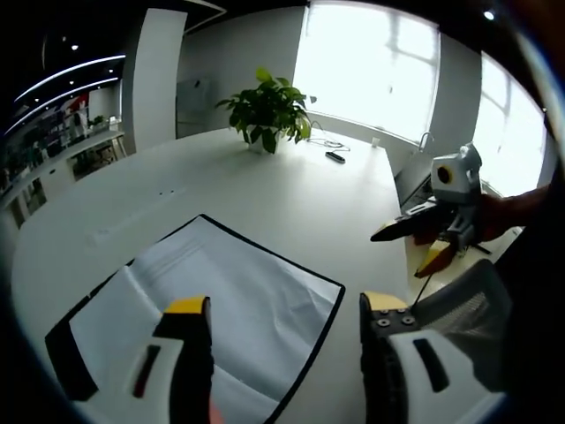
In camera coordinates, the point at [347, 106] has a depth of 1.94 m.
The actual distance between the point at [347, 106] and the point at [339, 112] is close to 0.13 m.
Seen from the camera, the point at [329, 183] lies at a depth of 0.60 m.
The photo places the point at [178, 172] at a depth of 0.54 m.
